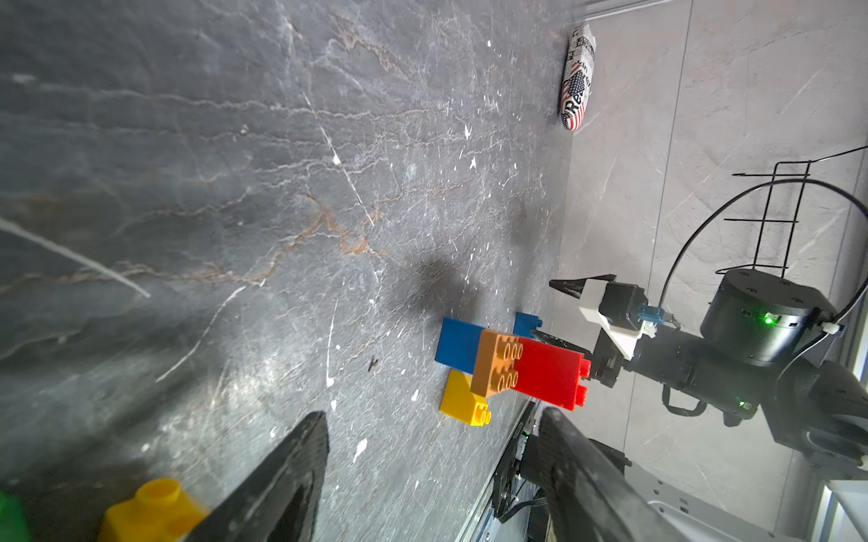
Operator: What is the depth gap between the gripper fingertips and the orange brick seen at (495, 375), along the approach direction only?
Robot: Around 5.5 centimetres to go.
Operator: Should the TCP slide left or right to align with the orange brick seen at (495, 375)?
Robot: Right, judging by the image.
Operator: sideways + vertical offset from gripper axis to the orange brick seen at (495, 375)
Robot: Go 3.4 centimetres to the right and 3.6 centimetres down.
